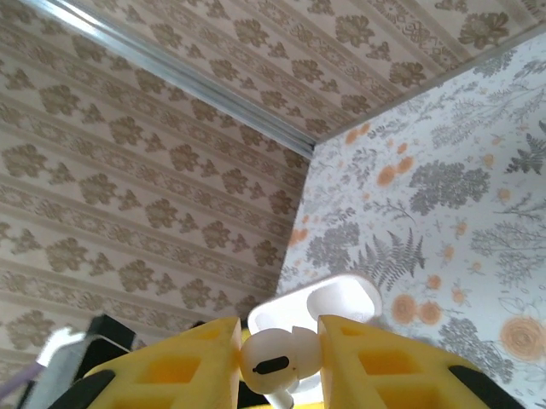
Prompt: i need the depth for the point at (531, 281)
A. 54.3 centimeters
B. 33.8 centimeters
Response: B

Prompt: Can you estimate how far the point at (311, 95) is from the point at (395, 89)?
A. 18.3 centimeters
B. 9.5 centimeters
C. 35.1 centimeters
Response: A

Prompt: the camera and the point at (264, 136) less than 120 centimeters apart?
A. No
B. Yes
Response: B

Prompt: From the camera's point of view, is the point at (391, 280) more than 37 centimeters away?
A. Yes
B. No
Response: A

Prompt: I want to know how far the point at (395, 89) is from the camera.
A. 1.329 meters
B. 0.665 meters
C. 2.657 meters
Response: B

